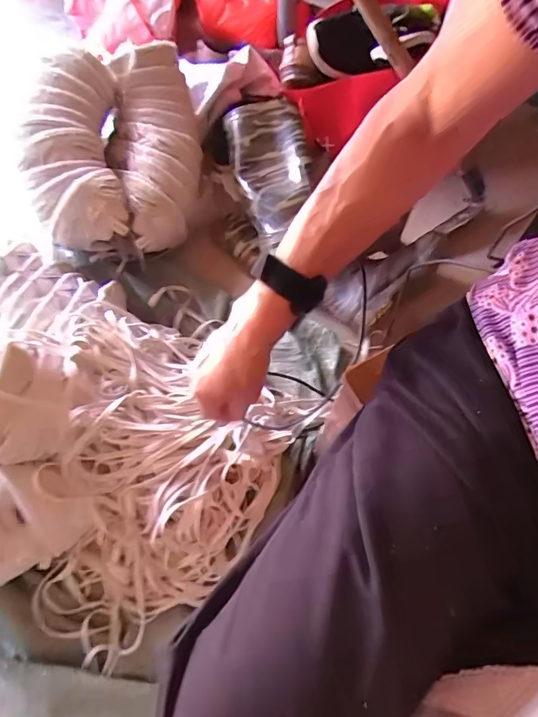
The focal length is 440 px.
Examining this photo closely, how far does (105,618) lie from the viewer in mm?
579

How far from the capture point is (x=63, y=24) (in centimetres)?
104.7

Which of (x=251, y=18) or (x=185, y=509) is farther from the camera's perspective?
(x=251, y=18)

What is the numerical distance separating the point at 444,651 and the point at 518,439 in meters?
0.13

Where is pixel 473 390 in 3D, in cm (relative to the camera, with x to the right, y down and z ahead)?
(12.9, 2.0, 27.9)

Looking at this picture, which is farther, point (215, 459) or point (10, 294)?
point (10, 294)

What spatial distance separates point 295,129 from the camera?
2.691 feet

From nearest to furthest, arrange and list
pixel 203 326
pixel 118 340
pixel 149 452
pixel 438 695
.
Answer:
pixel 438 695 → pixel 149 452 → pixel 118 340 → pixel 203 326

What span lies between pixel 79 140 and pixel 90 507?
55.8 centimetres

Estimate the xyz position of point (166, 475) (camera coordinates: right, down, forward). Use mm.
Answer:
(-123, 140, 526)

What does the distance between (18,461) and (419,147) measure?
0.52m

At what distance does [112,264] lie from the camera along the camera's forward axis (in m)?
0.80

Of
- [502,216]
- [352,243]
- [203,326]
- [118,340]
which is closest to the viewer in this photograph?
[352,243]

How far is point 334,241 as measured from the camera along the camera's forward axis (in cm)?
32.2

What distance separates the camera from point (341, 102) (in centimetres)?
79.8

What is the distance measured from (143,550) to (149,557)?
0.01m

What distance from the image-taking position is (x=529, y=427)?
0.869ft

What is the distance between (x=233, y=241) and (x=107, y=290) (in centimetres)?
23.8

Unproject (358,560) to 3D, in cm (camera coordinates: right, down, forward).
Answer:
(4.9, 11.0, 24.1)

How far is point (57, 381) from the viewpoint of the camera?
1.691 feet

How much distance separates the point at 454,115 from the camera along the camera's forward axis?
247 millimetres

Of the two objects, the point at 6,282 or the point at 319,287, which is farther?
the point at 6,282

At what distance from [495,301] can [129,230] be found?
580 mm
